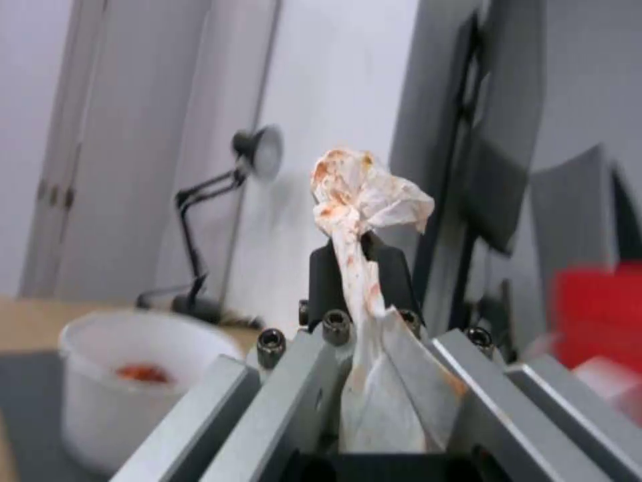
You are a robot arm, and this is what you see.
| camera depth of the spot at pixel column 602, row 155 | 1343 mm |
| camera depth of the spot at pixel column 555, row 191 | 1609 mm |
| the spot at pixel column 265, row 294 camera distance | 1104 mm |
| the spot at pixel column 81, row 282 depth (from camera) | 1105 mm |
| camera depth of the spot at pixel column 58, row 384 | 471 mm |
